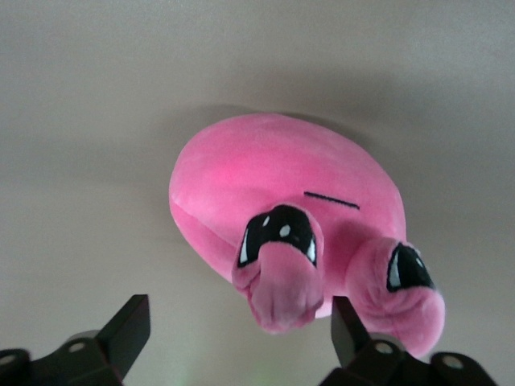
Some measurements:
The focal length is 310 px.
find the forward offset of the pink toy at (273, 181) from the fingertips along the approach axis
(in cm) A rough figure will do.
2
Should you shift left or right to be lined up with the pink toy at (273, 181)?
right
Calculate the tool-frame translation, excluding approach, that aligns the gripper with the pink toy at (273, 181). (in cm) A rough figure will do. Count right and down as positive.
[2, -7]
